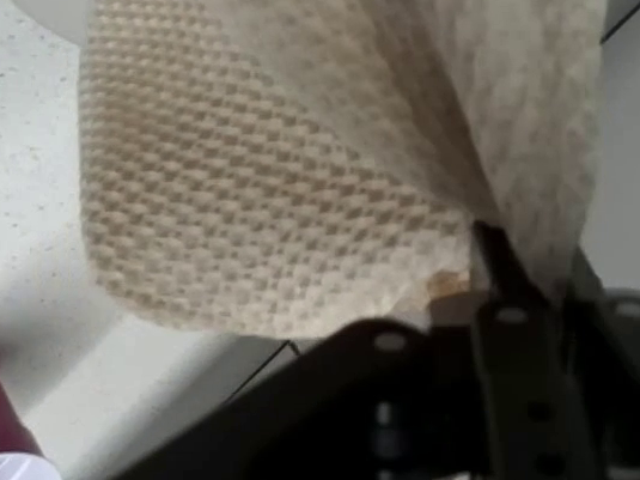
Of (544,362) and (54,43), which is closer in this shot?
(544,362)

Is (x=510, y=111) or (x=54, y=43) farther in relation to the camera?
(x=54, y=43)

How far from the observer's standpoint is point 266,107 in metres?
0.184

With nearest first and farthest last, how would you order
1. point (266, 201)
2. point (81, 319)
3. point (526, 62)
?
point (526, 62) → point (266, 201) → point (81, 319)

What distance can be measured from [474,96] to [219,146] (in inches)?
2.66

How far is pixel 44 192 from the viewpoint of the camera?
0.518 metres

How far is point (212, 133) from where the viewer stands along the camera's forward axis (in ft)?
0.617

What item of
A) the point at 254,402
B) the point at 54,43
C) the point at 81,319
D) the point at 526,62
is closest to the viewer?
the point at 254,402

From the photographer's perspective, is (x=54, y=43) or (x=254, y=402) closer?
(x=254, y=402)

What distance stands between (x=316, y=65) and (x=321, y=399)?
0.071 metres

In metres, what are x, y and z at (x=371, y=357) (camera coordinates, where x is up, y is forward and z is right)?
(-0.015, 0.117, 0.007)

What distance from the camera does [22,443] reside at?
0.487 metres

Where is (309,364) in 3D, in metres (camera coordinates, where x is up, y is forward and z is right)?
(-0.016, 0.117, -0.001)

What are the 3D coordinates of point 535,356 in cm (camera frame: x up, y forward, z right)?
(-1.5, 11.5, 2.8)

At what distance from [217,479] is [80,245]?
0.484 m

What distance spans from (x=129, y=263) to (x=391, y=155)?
0.067m

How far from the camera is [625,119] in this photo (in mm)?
646

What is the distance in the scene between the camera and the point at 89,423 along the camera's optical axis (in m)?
0.694

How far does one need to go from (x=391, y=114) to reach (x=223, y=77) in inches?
1.98

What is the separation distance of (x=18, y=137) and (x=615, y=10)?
449 millimetres

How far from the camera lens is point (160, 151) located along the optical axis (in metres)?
0.191

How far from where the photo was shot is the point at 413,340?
121 millimetres

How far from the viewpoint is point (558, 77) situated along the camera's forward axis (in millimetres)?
133
